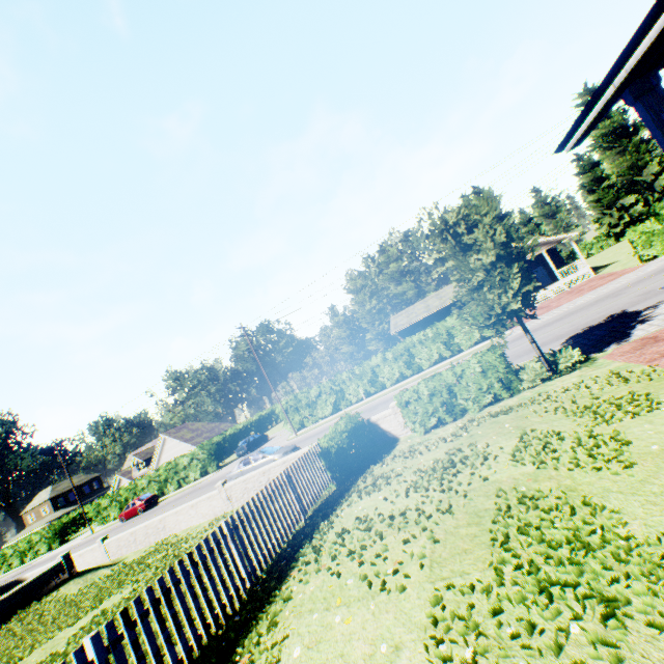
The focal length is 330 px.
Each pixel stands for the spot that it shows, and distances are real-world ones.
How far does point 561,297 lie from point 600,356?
22295 mm

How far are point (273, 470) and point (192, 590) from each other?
11.1m

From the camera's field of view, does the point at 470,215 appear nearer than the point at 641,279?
Yes

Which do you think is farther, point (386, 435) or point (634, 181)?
point (634, 181)

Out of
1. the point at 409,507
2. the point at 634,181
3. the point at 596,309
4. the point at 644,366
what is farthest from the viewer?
the point at 634,181

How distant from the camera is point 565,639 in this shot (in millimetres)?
2453

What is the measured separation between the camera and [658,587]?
9.36 feet

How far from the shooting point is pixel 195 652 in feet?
15.3

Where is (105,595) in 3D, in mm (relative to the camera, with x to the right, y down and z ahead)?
(-7916, 9184, 11594)

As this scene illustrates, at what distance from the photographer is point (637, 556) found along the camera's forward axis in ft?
10.7

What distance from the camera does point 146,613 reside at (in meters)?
4.33

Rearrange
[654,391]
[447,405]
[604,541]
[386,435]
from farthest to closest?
1. [386,435]
2. [447,405]
3. [654,391]
4. [604,541]

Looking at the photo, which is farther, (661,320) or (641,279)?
(641,279)

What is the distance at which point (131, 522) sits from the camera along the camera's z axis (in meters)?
32.7

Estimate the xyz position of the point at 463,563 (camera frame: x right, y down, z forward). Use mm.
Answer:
(1486, 2626, 3760)

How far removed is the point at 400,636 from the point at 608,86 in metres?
5.64

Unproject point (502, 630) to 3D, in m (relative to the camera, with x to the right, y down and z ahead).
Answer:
(1.43, 2.50, 2.78)

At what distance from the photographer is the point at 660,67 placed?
3537mm

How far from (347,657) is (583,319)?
774 inches

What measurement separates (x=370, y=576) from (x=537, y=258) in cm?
4243

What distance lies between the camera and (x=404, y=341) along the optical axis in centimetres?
3084

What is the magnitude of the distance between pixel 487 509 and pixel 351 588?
210cm

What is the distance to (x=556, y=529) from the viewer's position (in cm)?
373
